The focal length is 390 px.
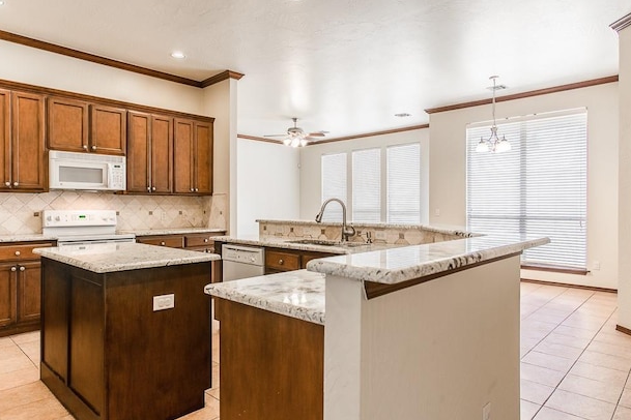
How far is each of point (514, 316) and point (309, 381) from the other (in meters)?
1.20

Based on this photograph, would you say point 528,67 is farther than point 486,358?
Yes

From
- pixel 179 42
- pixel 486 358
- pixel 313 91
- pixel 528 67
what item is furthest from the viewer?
pixel 313 91

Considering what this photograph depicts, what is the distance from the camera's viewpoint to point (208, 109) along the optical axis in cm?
529

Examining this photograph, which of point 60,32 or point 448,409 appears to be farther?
point 60,32

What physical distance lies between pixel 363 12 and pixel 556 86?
364 cm

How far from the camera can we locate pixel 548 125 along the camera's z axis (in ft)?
18.7

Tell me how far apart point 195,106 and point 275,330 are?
4666 millimetres

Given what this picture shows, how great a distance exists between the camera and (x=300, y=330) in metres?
1.19

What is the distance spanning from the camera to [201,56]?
434 centimetres

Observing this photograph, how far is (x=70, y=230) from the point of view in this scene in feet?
13.7

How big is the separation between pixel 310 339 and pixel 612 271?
224 inches

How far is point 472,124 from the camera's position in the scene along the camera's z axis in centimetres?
636

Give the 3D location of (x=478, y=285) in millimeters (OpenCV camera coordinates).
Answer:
(633, 292, 1522)

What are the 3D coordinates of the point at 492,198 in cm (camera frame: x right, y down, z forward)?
(283, -19, 625)

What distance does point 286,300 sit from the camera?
4.13 feet

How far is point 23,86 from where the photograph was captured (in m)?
3.80

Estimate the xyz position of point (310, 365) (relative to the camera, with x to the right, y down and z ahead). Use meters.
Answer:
(-0.02, 0.46, 1.16)

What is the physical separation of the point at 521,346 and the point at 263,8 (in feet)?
12.0

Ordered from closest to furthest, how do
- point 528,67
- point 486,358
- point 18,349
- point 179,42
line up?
point 486,358, point 18,349, point 179,42, point 528,67

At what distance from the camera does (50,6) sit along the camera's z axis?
3.26 m

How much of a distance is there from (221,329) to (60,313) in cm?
162

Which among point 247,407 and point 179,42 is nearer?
point 247,407
